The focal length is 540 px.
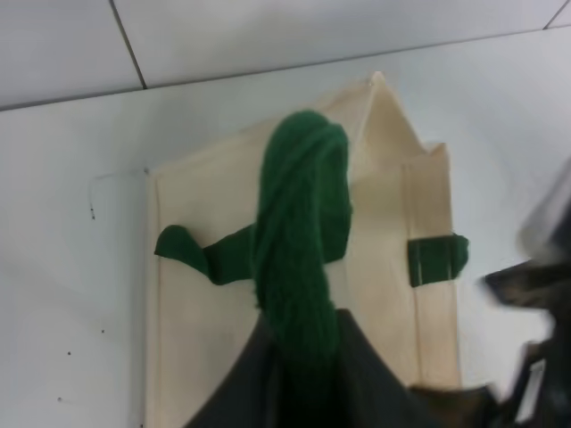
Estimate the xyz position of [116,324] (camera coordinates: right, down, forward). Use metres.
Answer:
(-0.143, 0.088, 0.447)

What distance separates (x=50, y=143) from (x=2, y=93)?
0.175ft

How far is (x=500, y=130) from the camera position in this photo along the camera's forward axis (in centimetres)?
50.6

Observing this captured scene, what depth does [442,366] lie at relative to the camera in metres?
0.442

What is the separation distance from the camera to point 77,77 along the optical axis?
45.0 cm

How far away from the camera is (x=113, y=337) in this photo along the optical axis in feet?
1.457

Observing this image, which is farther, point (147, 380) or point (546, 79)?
point (546, 79)

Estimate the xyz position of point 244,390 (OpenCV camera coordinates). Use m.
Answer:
(-0.008, 0.028, 0.088)

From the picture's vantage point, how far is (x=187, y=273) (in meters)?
0.454

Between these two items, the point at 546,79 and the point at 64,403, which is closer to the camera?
the point at 64,403

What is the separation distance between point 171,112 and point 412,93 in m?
0.222

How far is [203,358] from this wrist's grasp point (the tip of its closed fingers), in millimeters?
336

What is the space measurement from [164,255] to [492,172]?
30.1 centimetres

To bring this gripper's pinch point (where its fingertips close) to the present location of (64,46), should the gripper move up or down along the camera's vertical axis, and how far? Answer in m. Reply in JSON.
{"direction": "up", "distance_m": 0.157}

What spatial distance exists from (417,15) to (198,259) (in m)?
0.277

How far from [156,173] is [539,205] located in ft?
1.128

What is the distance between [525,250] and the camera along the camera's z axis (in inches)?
19.07

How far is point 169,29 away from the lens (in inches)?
16.25

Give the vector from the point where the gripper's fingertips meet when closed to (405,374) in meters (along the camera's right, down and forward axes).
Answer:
(0.088, 0.095, 0.307)

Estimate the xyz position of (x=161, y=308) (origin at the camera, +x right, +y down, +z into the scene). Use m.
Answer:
(-0.106, 0.076, 0.448)

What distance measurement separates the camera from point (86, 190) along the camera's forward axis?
46.7cm

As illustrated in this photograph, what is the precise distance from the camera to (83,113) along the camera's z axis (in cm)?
48.1

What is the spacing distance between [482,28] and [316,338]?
492 millimetres

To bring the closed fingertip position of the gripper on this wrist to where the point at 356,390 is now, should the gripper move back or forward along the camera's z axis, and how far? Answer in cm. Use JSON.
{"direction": "back", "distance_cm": 3.7}
